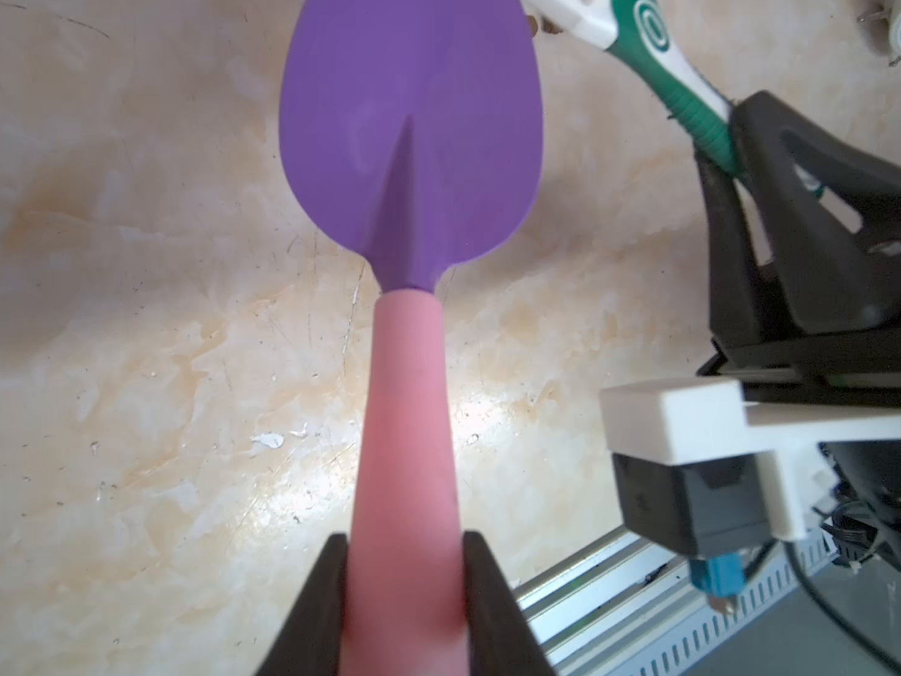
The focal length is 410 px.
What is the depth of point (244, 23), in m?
0.218
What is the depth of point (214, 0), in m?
0.214
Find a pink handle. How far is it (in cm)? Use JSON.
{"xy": [405, 638], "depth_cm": 6.6}
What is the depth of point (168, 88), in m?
0.210
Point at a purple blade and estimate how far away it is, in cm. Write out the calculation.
Pixel: (409, 90)
Edges: (279, 123), (542, 123)
Size in pixels = 542 − 279 = 263 px
Actual size ≈ 7.3 cm
Depth = focal length × actual size ÷ size in pixels = 410 × 7.3 ÷ 263 = 11.4 cm
